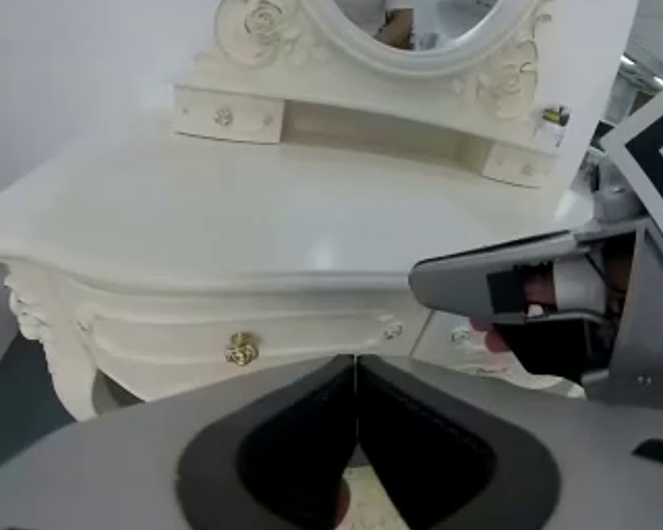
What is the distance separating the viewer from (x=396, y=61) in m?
0.47

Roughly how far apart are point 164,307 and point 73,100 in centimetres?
57.9

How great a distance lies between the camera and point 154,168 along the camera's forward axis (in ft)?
1.14

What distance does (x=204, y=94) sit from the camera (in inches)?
15.57

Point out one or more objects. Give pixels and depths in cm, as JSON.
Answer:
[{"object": "cream-white wooden dressing table", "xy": [313, 222], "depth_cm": 32.0}, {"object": "small gold knob", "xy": [243, 350], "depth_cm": 30.5}]

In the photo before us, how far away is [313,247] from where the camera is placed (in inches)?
11.27

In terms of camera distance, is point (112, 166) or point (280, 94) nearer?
point (112, 166)

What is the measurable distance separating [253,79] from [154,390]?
49.8 cm

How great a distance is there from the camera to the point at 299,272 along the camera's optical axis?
0.26m

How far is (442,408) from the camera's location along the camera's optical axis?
0.07 m

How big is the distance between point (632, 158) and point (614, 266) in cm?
4.3

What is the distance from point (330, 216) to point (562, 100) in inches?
25.86

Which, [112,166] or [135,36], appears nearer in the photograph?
[112,166]

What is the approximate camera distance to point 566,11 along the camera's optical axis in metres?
0.41

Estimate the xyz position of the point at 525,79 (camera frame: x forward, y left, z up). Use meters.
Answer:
(0.503, -0.405, 0.375)

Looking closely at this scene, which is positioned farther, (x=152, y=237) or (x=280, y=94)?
(x=280, y=94)

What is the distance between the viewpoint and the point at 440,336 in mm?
358

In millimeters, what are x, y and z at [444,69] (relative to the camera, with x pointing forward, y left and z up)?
(486, -211, 363)
